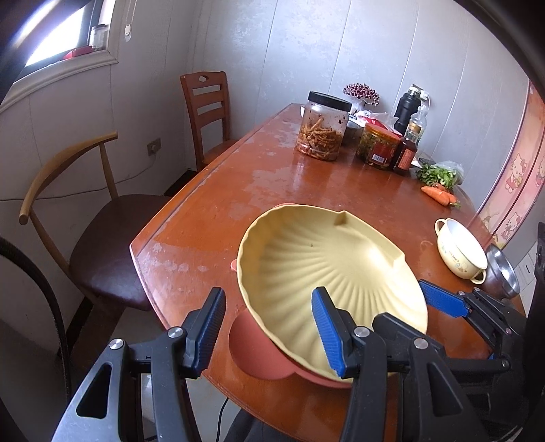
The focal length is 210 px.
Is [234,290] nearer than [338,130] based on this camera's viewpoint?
Yes

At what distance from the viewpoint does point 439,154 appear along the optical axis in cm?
98.1

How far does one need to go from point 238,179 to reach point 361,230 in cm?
19.9

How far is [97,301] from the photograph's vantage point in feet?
2.127

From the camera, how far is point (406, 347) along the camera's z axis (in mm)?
65

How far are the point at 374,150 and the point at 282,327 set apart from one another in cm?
48.7

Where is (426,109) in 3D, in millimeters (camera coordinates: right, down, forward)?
(554, -458, 480)

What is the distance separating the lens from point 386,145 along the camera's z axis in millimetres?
419

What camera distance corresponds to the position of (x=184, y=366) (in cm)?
6.2

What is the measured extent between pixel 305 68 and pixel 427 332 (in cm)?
128.4

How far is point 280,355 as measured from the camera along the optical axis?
0.104 metres

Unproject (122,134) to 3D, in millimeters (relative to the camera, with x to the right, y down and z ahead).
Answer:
(-691, -482, 701)

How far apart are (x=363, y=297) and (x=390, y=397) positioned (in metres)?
0.100

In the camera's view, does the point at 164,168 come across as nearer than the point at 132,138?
No

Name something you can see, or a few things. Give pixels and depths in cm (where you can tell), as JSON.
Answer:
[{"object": "wooden table", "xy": [273, 177], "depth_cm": 32.7}, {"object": "steel bowl", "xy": [501, 272]}, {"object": "red-lidded jar", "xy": [378, 146], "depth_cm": 42.7}, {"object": "carrot", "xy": [439, 196], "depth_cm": 40.6}, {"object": "small cream two-handled bowl", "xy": [460, 252]}, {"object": "terracotta plate", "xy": [262, 357], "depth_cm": 10.2}]

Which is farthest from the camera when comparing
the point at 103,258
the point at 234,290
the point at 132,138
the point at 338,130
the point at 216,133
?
the point at 216,133

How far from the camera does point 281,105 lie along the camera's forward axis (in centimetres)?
107.4

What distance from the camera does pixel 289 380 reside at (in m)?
0.129
